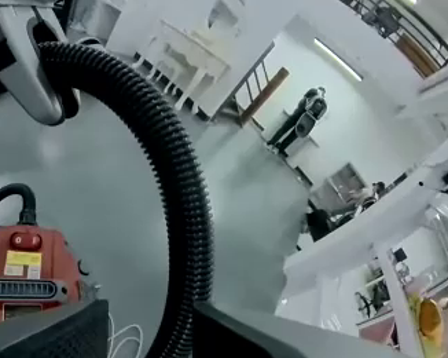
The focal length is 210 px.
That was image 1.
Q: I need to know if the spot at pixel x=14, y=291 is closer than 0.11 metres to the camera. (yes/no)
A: no
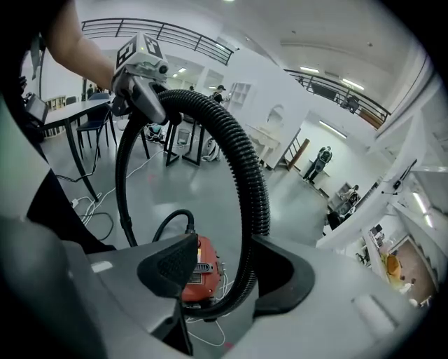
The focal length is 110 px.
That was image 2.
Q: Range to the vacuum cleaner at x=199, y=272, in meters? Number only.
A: 0.30
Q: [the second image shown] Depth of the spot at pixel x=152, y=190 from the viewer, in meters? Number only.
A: 0.98
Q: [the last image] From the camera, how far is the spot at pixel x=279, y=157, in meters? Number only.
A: 2.47
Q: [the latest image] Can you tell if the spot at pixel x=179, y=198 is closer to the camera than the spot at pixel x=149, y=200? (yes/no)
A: no
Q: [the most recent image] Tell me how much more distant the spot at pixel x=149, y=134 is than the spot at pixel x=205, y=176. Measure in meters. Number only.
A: 0.24
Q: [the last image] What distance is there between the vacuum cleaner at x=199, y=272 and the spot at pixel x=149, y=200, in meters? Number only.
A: 0.87
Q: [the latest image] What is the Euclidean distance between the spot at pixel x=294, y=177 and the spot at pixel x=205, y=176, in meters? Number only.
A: 3.18
